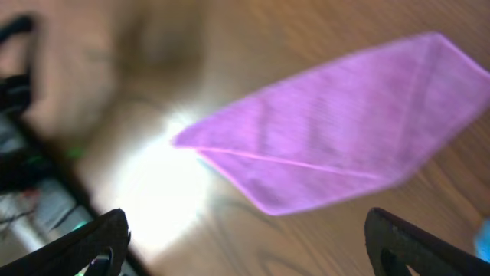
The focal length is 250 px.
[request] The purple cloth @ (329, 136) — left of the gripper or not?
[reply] No
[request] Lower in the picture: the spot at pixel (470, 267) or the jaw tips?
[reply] The spot at pixel (470, 267)
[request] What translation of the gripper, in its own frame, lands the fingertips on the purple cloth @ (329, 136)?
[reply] Right: 112 mm, down: 63 mm, forward: 223 mm
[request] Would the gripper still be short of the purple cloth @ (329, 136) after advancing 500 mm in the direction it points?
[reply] No
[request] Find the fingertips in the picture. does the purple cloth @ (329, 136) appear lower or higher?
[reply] Higher
